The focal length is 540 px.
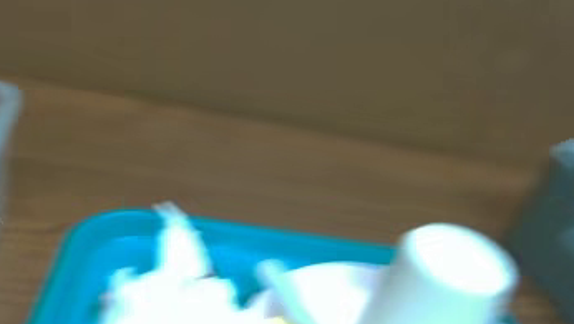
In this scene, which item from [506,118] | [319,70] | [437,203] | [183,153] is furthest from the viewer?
[506,118]

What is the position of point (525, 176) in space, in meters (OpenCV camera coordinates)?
(0.280, 0.019, 0.668)

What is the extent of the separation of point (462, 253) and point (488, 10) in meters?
0.383

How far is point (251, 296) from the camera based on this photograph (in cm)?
35.4

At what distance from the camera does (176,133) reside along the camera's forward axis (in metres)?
0.547

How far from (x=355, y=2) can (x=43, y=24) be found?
0.333 metres

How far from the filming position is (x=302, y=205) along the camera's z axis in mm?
485

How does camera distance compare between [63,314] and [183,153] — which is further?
[183,153]

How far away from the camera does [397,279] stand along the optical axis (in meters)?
0.302

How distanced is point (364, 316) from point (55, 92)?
41.2 cm

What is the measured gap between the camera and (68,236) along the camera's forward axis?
0.340 m

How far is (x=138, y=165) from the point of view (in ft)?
1.549

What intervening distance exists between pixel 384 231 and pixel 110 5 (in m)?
0.360

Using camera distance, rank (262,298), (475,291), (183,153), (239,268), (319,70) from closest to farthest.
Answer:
(475,291) → (262,298) → (239,268) → (183,153) → (319,70)

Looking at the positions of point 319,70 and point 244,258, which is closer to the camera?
point 244,258

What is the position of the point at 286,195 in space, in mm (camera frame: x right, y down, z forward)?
(-2, 31, 492)

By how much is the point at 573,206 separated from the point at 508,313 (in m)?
0.100

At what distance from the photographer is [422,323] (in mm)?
294

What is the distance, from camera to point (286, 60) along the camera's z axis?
60.5 centimetres

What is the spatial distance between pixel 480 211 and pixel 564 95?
0.203 meters

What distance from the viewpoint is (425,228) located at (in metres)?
0.314

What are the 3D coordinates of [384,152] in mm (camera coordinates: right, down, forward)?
(109, -11, 633)

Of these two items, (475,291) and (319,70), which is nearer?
(475,291)
